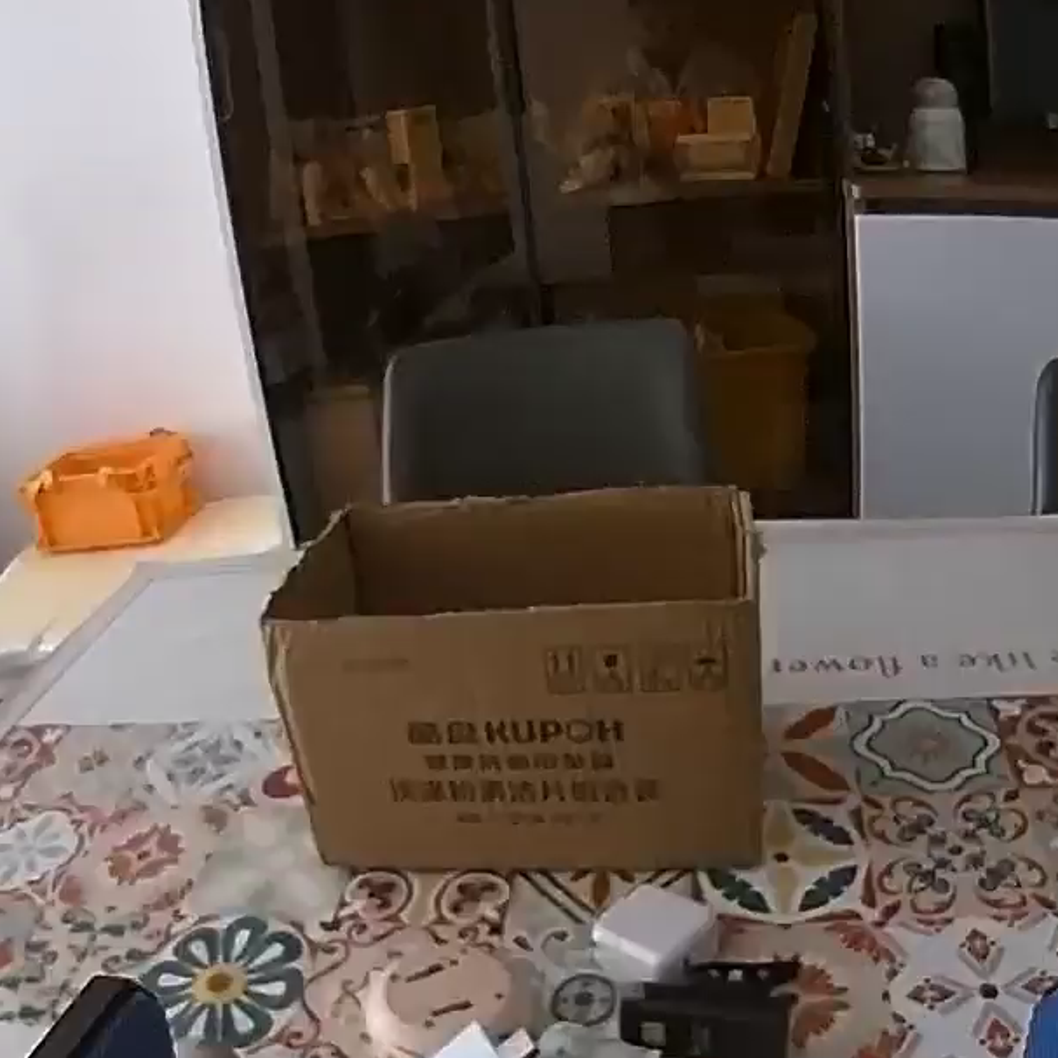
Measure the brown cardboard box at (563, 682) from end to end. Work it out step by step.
Actual span ≈ 22.9 cm
Edge pixels: (276, 694), (759, 675)
Span in pixels = √((759 − 276)² + (694 − 675)²) = 483 px
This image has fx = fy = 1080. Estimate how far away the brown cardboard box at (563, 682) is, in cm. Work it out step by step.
Distance from the camera = focal length × actual span ÷ span in pixels = 1080 × 22.9 ÷ 483 = 51.2 cm
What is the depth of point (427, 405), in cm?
121.0
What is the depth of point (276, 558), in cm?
96.9
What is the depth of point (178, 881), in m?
0.569
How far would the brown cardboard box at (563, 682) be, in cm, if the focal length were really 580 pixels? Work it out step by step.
Distance from the camera = focal length × actual span ÷ span in pixels = 580 × 22.9 ÷ 483 = 27.5 cm
